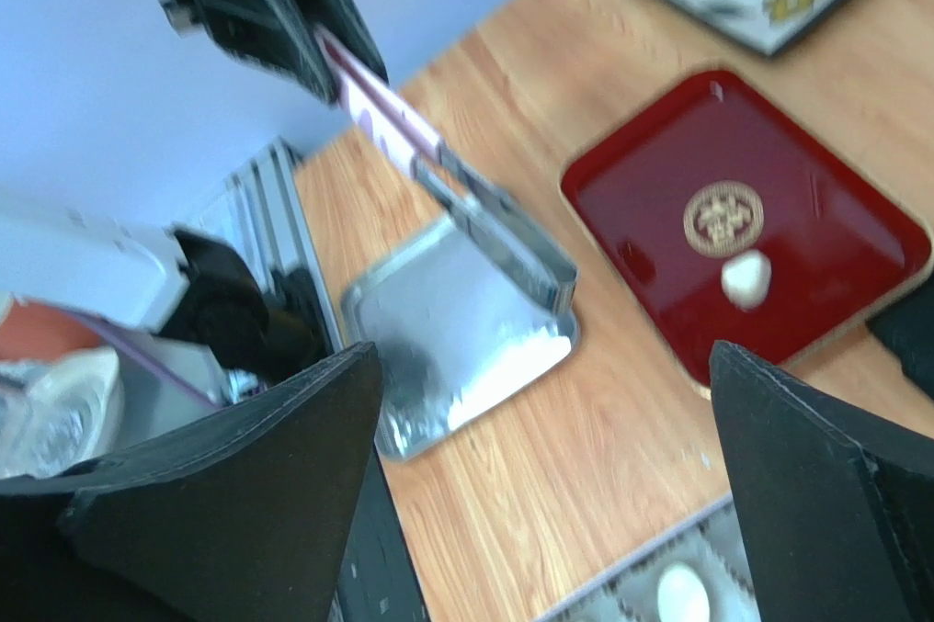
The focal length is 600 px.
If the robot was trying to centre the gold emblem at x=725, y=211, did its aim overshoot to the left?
yes
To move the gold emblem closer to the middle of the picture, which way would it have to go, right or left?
left
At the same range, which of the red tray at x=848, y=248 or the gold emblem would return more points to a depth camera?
the red tray
